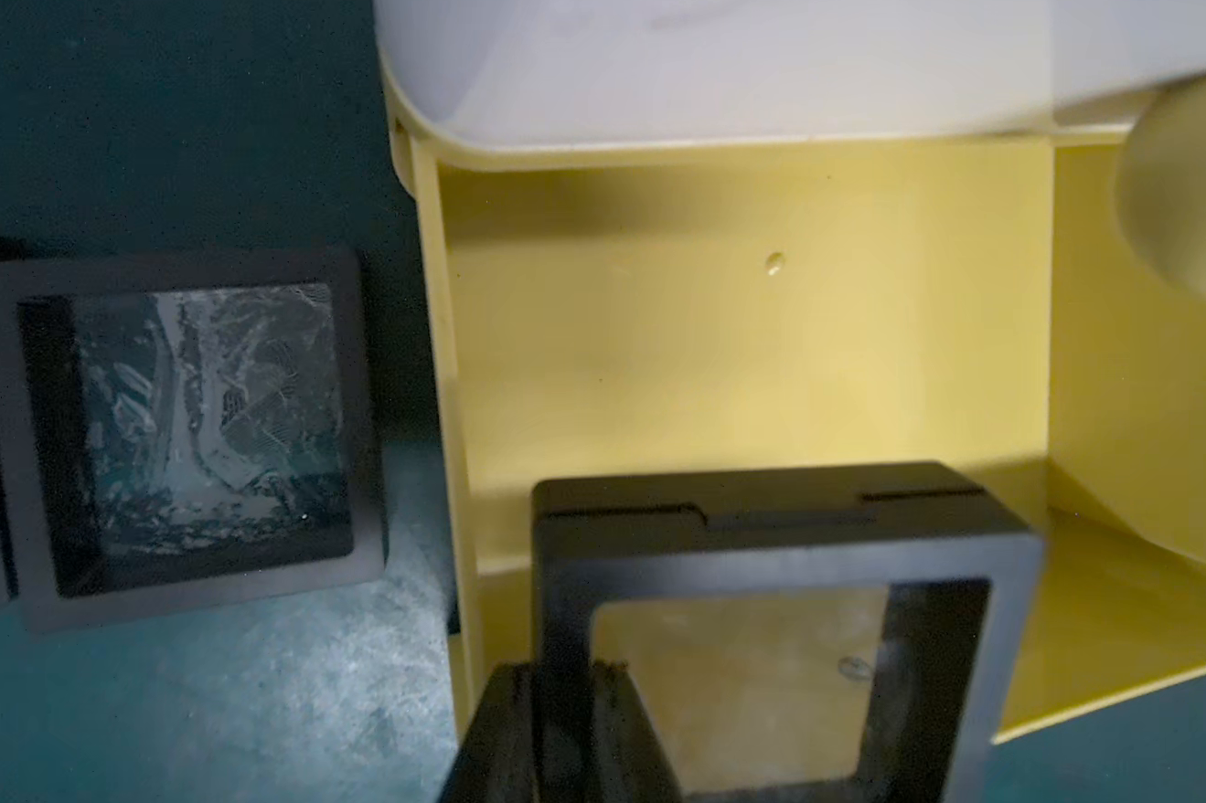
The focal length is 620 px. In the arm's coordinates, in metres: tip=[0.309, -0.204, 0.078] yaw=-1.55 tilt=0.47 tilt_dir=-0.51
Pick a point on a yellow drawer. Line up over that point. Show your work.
Yellow drawer: at (742, 320)
Where the gripper would land: (567, 708)
Error right in the picture ≈ 0.065 m
Error up in the picture ≈ 0.056 m
Picture right, in the arm's axes = (cos(yaw), sin(yaw)) = (cos(-1.55), sin(-1.55)) = (0.021, -1.000)
Picture up, in the arm's axes = (-sin(yaw), cos(yaw)) = (1.000, 0.021)
Move = error right × picture right + error up × picture up = 0.065 × (0.021, -1.000) + 0.056 × (1.000, 0.021) = (0.057, -0.064) m
New position = tip + move = (0.309, -0.204) + (0.057, -0.064) = (0.366, -0.268) m
Distance to move = √(0.057² + (-0.064)²) = 0.086 m
Lined up before moving (within 0.02 m)? 0.086 ≥ 0.02, so no
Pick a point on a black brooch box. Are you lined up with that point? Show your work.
Black brooch box: at (788, 545)
Where the gripper would land: (567, 708)
Error right in the picture ≈ 0.024 m
Error up in the picture ≈ 0.029 m
Picture right, in the arm's axes = (cos(yaw), sin(yaw)) = (cos(-1.55), sin(-1.55)) = (0.021, -1.000)
Picture up, in the arm's axes = (-sin(yaw), cos(yaw)) = (1.000, 0.021)
Move = error right × picture right + error up × picture up = 0.024 × (0.021, -1.000) + 0.029 × (1.000, 0.021) = (0.030, -0.023) m
New position = tip + move = (0.309, -0.204) + (0.030, -0.023) = (0.339, -0.227) m
Distance to move = √(0.030² + (-0.023)²) = 0.038 m
Lined up (within 0.02 m)? 0.038 ≥ 0.02, so no
